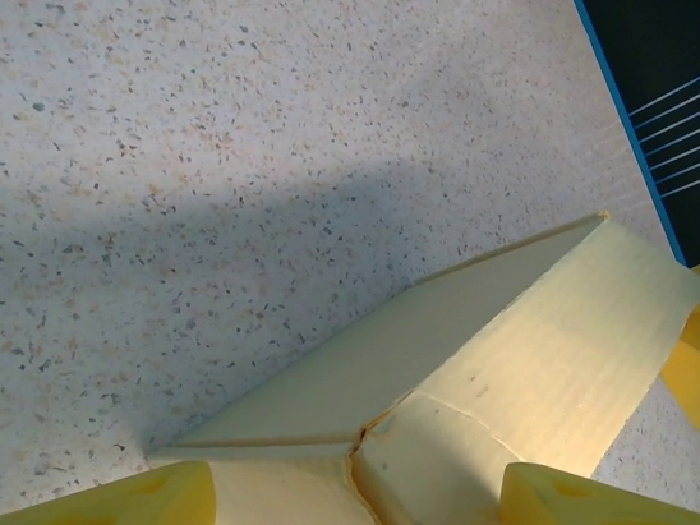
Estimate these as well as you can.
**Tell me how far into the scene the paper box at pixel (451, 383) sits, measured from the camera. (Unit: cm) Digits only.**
10.6

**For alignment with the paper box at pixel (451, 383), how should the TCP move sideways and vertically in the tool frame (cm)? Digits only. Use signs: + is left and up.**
-2.0, 1.0

